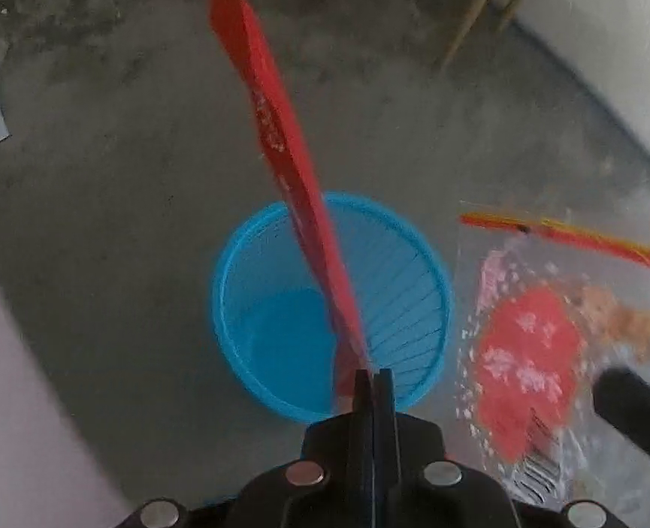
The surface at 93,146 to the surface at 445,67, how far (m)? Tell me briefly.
As the crow flies, the surface at 93,146 to the surface at 445,67 is 0.767m.

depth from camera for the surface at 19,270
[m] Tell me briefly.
The estimated depth of the surface at 19,270 from the camera is 0.601m.

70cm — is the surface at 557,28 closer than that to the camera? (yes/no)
no

